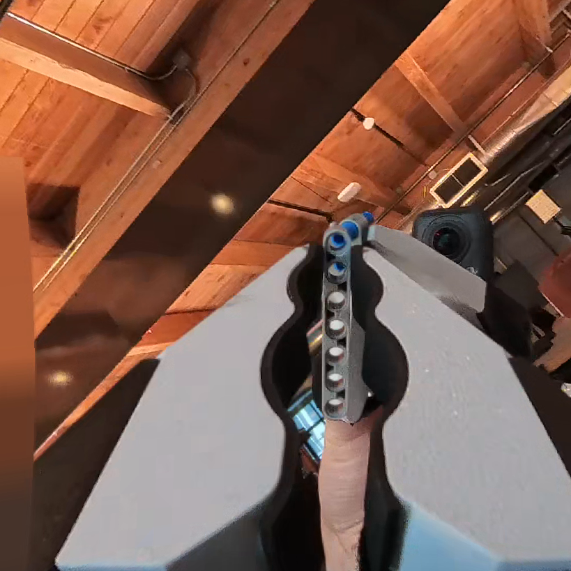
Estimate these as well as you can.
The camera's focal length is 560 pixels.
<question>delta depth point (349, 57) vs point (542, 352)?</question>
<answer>Roughly 103 cm.</answer>
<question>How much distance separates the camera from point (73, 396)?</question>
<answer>Roughly 438 cm.</answer>
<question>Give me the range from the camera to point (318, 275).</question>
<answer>Roughly 13 cm.</answer>
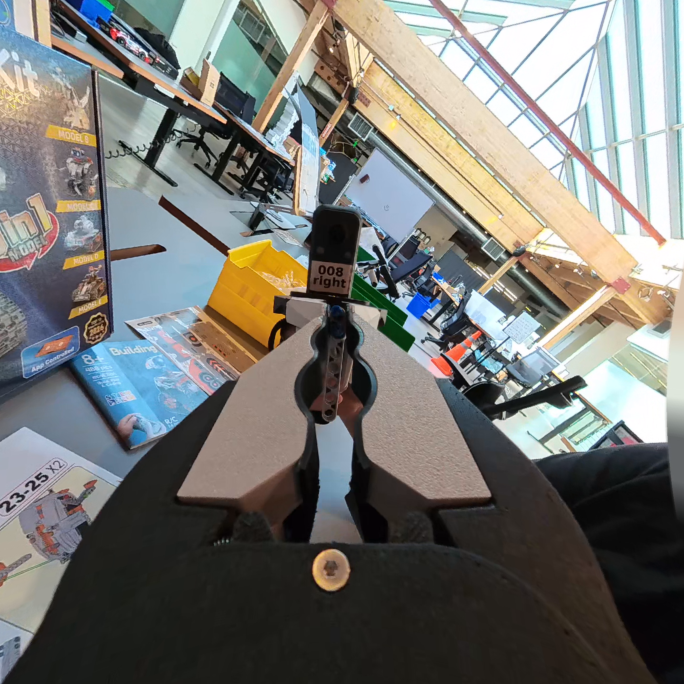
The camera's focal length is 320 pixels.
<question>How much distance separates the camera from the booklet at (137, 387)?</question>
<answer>Roughly 32 cm.</answer>
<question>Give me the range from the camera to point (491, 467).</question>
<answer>Roughly 7 cm.</answer>
